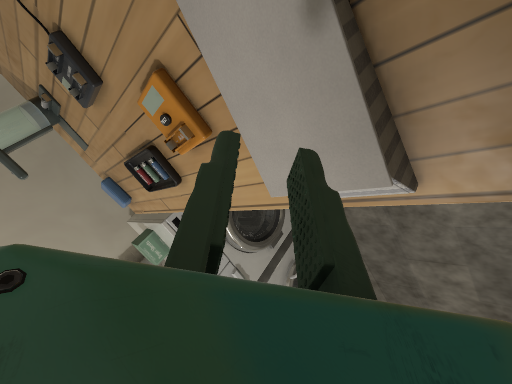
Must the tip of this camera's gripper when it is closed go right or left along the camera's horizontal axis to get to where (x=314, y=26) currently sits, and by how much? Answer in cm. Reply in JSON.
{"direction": "right", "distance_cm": 3.2}

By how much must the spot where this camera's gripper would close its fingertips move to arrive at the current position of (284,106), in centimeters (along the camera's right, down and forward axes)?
(1.8, -4.4, 6.6)

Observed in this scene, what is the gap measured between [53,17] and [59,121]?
0.397 metres

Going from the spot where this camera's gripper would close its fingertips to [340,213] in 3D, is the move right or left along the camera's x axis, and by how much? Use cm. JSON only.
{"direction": "right", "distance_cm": 2.6}

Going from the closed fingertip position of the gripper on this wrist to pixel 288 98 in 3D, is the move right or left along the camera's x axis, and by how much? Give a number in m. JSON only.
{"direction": "right", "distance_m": 0.021}

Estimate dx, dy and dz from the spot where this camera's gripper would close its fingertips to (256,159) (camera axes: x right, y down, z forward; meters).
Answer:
(-0.005, -0.008, 0.122)

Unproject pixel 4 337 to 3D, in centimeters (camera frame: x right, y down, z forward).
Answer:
(-3.3, 1.9, 3.4)

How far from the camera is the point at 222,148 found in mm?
109

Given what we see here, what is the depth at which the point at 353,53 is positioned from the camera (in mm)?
167

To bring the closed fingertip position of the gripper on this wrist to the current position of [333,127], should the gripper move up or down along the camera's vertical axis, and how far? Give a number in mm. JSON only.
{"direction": "up", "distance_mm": 22}

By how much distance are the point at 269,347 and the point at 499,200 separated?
244mm

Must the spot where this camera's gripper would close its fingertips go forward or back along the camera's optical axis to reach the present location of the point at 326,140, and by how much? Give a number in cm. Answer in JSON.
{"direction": "forward", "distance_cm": 5.7}

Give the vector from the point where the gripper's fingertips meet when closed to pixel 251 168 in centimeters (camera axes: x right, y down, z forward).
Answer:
(-1.1, -0.7, 20.9)

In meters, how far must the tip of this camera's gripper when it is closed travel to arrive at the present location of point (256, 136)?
0.108

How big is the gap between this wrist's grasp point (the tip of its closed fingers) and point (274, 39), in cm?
9.5

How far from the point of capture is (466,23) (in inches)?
5.72

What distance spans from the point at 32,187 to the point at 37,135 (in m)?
0.866

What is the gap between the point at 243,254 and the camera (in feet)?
4.412

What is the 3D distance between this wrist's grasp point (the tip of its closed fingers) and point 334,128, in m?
0.074

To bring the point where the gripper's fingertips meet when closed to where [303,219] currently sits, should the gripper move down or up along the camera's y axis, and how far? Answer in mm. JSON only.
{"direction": "down", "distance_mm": 37}
